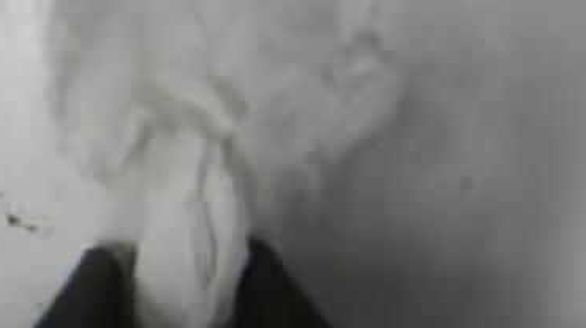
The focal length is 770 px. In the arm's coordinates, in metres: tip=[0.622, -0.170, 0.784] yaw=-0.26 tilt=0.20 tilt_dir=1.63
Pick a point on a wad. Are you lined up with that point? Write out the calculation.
Wad: at (215, 65)
Spot straight below the gripper: (177, 310)
Error right in the picture ≈ 0.005 m
Error up in the picture ≈ 0.040 m
Picture right, in the arm's axes = (cos(yaw), sin(yaw)) = (cos(-0.26), sin(-0.26)) = (0.966, -0.257)
Picture up, in the arm's axes = (-sin(yaw), cos(yaw)) = (0.257, 0.966)
Move = error right * picture right + error up * picture up = 0.005 * (0.966, -0.257) + 0.040 * (0.257, 0.966) = (0.015, 0.037) m
Goal = tip + move = (0.622, -0.170) + (0.015, 0.037) = (0.637, -0.133) m
Distance to move = sqrt(0.015^2 + 0.037^2) = 0.040 m
Lined up (within 0.02 m)? 0.040 >= 0.02, so no
